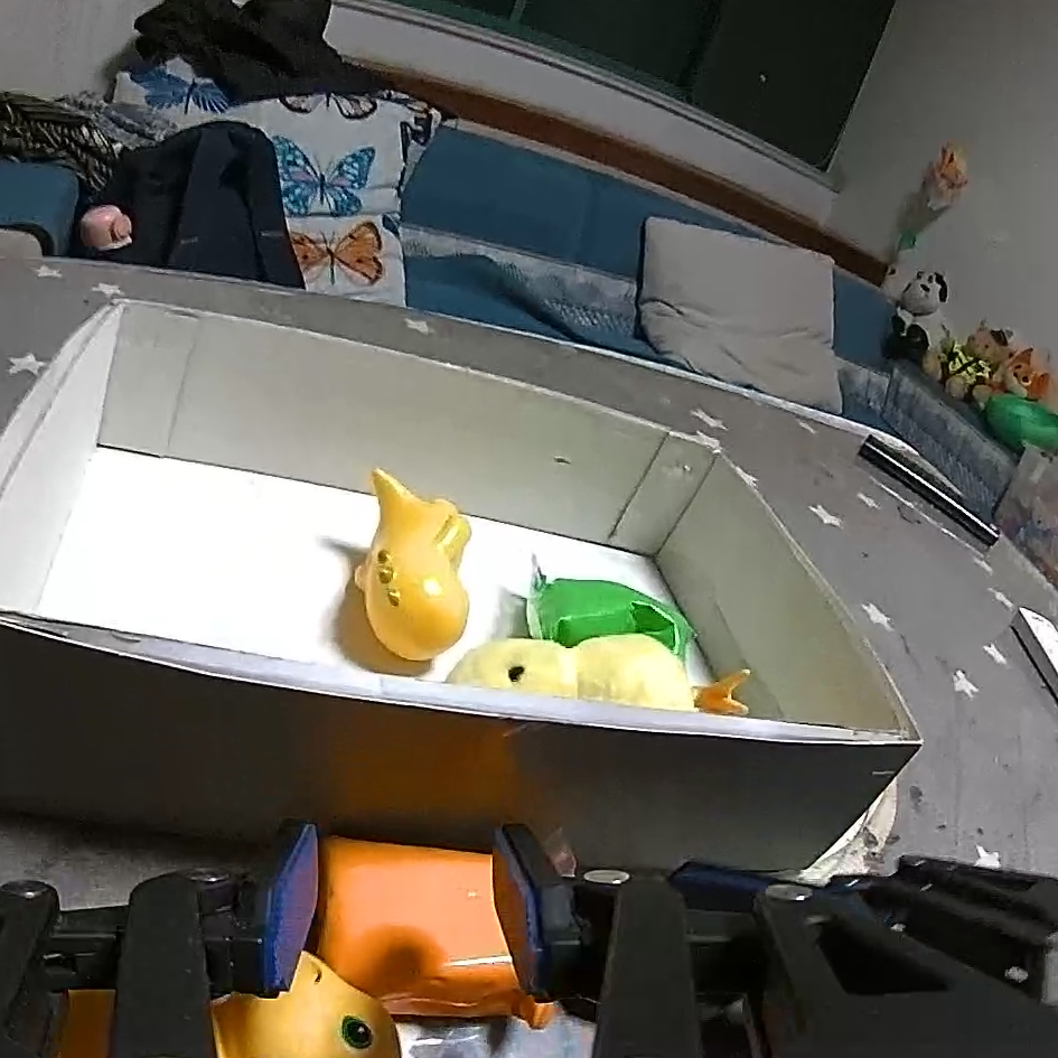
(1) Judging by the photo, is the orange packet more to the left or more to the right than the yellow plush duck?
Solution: left
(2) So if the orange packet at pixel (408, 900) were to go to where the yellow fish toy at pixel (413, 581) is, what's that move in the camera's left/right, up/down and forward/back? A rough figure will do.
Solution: right: 0 inches, up: 3 inches, forward: 3 inches
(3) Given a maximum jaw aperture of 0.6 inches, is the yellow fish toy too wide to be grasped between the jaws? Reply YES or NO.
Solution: YES
